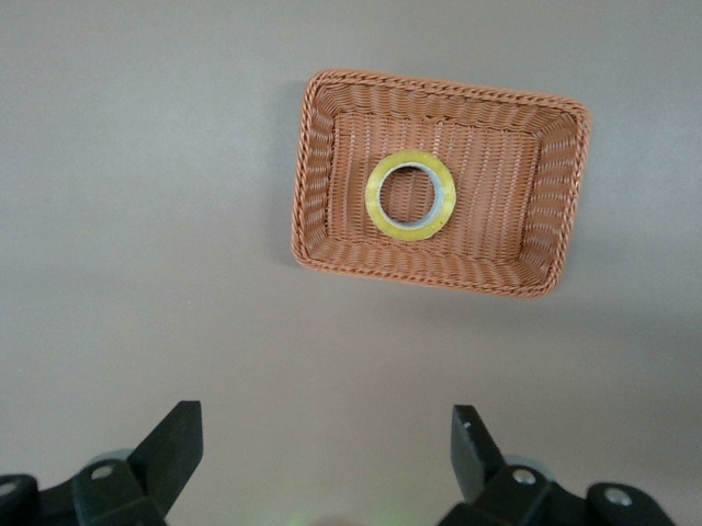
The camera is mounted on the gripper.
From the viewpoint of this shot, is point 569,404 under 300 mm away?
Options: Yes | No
No
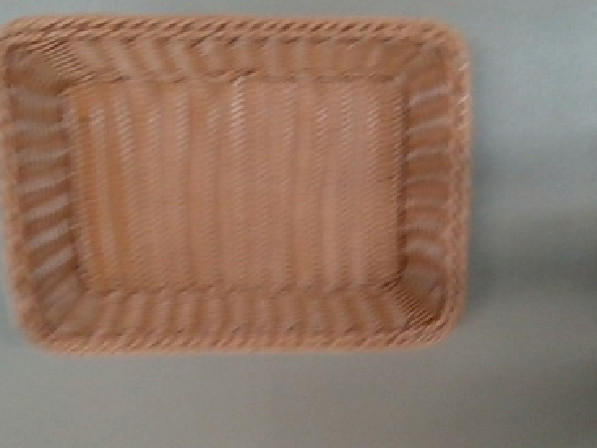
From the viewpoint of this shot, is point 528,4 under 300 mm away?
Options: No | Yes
No
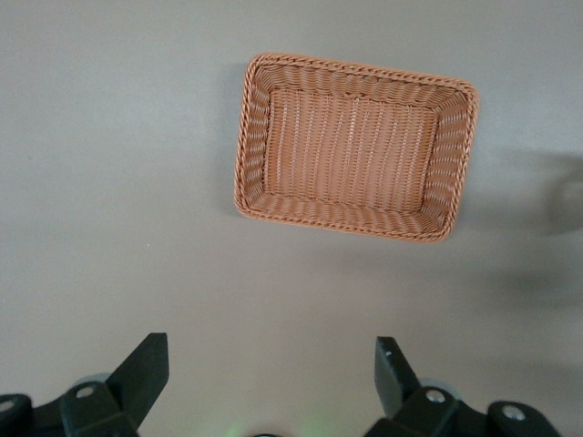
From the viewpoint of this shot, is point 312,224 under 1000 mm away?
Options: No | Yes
Yes
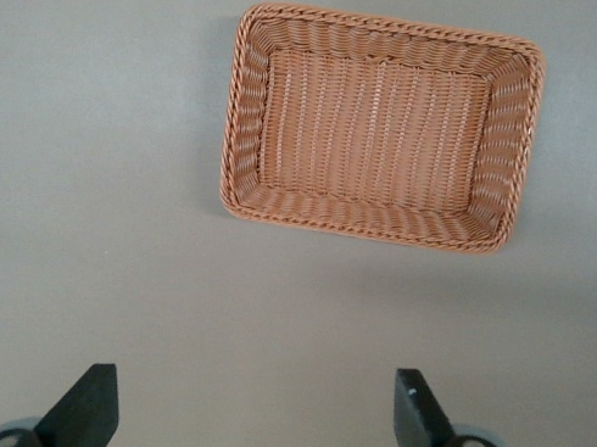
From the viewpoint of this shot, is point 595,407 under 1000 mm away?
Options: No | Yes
Yes
